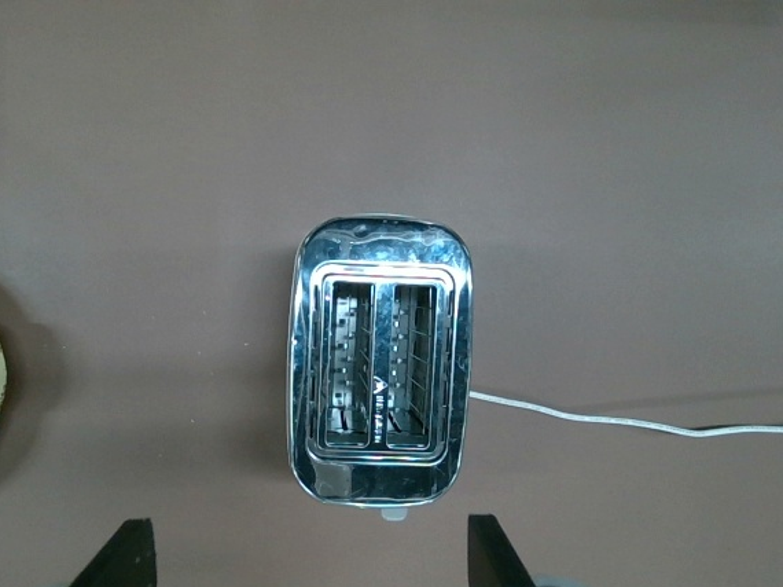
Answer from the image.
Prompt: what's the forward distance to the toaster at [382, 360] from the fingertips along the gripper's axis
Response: about 0.287 metres

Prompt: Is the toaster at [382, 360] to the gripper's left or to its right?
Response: right

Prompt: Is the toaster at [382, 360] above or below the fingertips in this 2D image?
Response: above

